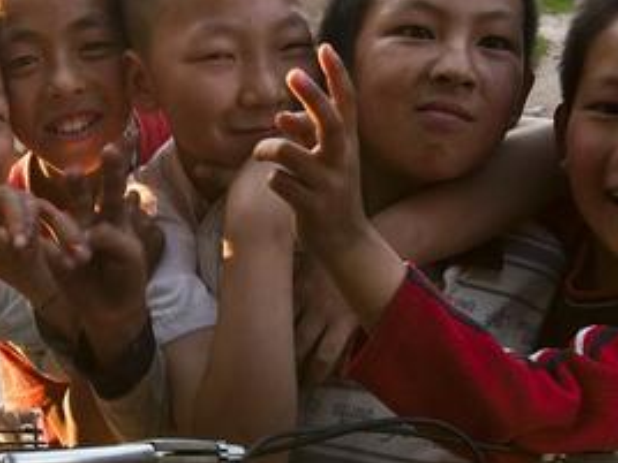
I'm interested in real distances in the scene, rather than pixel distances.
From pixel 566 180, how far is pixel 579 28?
0.22 metres

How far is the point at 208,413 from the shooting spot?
59.7 inches

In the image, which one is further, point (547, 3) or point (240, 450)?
point (547, 3)

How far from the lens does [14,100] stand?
2.05m

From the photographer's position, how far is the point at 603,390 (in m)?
1.34

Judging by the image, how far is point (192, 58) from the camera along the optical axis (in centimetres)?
189

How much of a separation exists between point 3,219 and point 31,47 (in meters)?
0.66

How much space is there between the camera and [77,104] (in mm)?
2047

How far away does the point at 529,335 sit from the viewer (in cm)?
165

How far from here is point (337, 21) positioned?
1794 millimetres

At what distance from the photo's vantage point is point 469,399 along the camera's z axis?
1324 millimetres

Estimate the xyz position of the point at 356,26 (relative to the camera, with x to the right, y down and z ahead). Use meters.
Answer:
(0.06, -0.27, 1.75)

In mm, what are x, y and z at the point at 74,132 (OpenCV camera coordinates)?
(-375, -160, 2065)

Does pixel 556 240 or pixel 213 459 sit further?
pixel 556 240

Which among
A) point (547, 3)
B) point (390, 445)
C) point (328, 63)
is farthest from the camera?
point (547, 3)

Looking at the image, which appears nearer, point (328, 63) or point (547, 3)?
point (328, 63)

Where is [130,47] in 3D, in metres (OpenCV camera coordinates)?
(-0.29, -0.30, 2.09)

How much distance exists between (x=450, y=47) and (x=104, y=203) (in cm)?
47

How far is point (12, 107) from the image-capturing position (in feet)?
6.74

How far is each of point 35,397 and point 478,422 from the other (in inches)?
41.5

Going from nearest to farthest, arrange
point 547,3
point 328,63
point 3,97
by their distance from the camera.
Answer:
point 328,63, point 3,97, point 547,3

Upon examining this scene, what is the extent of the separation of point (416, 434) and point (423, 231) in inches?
14.7

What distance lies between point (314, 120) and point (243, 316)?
0.32m
